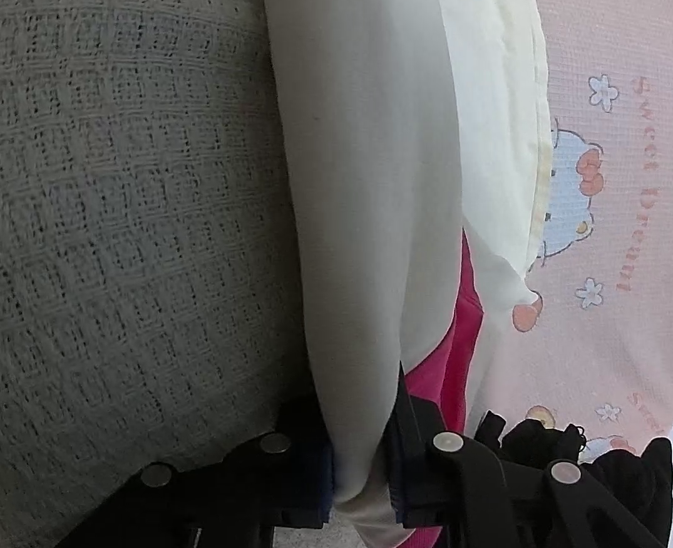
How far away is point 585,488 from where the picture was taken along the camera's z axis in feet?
0.174

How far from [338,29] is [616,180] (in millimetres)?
514

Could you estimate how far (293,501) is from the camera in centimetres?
6.2

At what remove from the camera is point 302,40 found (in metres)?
0.065

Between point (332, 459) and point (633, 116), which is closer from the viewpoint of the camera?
point (332, 459)

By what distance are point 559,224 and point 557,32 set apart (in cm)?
24.7

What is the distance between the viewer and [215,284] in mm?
77

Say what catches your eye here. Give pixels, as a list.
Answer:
- grey waffle-knit blanket [62,182]

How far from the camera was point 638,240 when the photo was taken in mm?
428

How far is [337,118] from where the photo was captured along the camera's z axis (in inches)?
2.76

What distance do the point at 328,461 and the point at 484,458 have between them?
0.032 meters

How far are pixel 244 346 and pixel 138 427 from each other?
0.030m

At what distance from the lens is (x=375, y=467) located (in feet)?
0.268

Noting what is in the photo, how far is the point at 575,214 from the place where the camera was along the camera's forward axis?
0.428m

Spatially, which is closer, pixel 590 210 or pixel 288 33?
pixel 288 33

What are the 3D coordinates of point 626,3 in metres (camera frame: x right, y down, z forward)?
(0.394, -0.368, 0.312)

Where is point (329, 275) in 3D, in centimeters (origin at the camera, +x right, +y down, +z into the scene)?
(-0.1, 0.0, 7.6)

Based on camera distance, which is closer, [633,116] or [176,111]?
[176,111]
